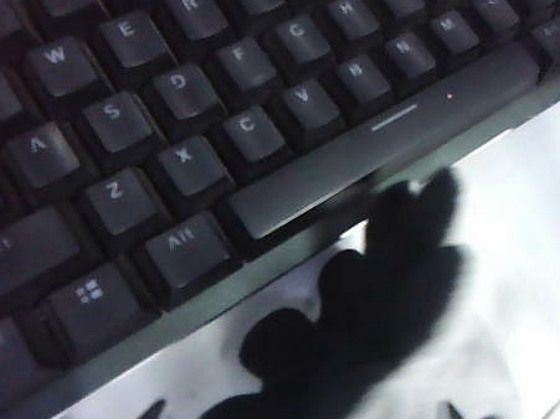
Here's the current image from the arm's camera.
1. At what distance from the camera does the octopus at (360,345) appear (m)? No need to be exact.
0.18
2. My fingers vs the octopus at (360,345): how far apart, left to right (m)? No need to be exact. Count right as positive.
+0.01
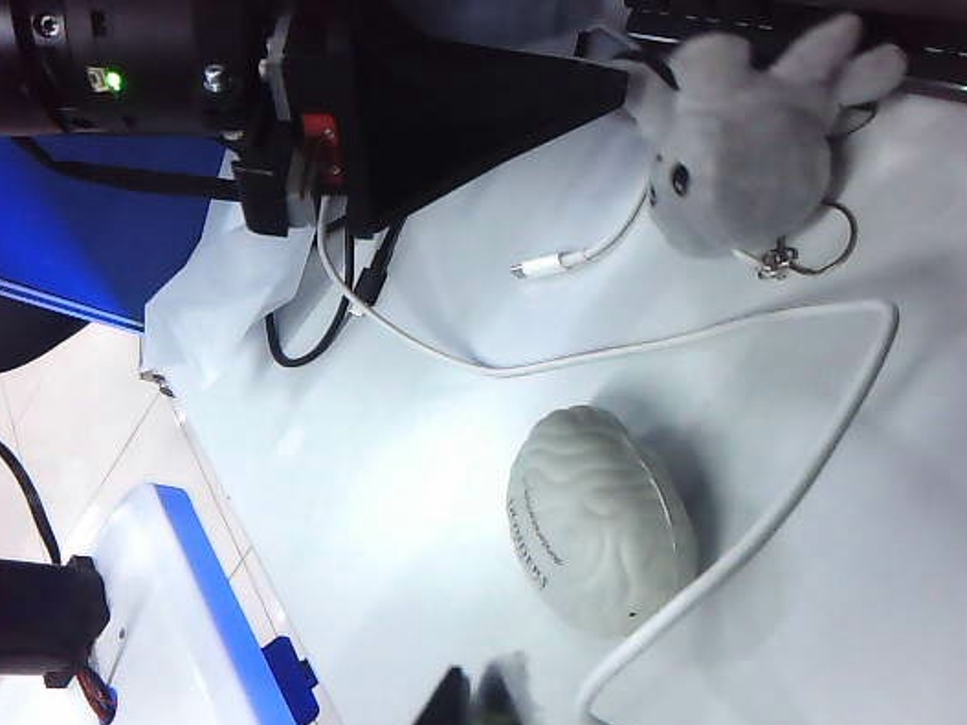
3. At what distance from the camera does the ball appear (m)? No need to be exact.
0.24
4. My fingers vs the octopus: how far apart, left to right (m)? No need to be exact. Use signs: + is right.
+0.06
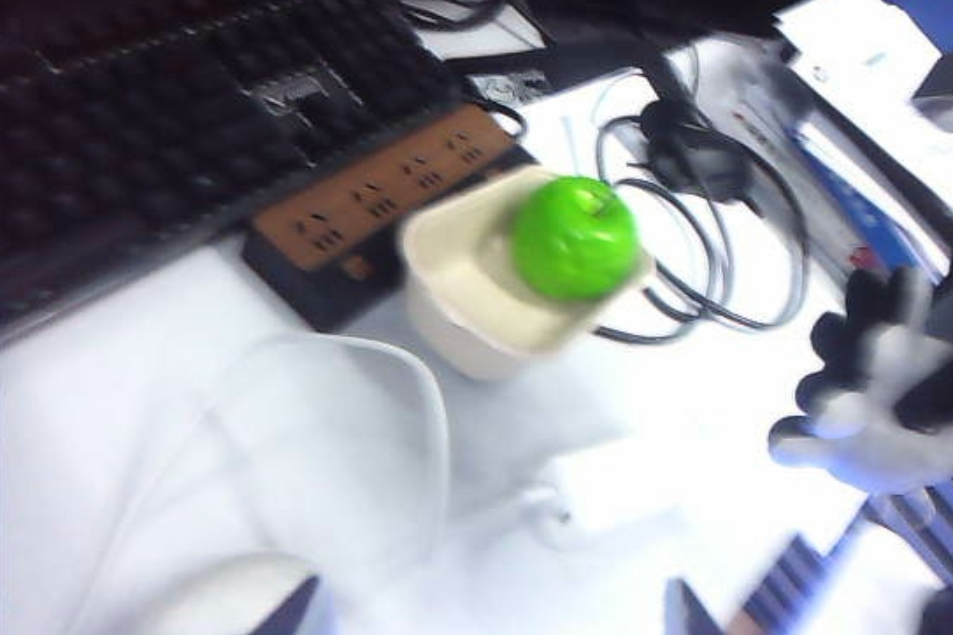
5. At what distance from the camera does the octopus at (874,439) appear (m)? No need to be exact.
0.29
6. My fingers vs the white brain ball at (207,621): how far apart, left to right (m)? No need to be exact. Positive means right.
-0.12
